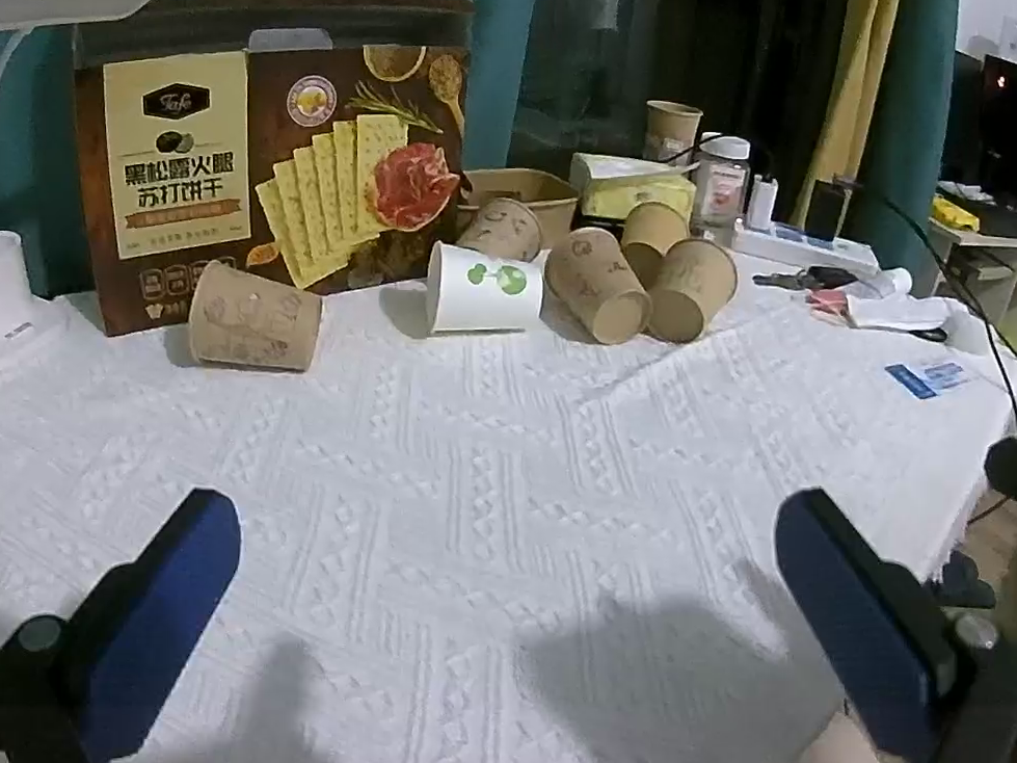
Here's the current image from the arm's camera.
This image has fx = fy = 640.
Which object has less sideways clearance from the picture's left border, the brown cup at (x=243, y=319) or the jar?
the brown cup
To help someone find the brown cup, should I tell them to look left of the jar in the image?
yes
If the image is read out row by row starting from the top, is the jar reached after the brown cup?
no
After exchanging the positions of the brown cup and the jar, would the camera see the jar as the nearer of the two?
yes
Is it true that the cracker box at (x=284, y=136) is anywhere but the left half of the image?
no
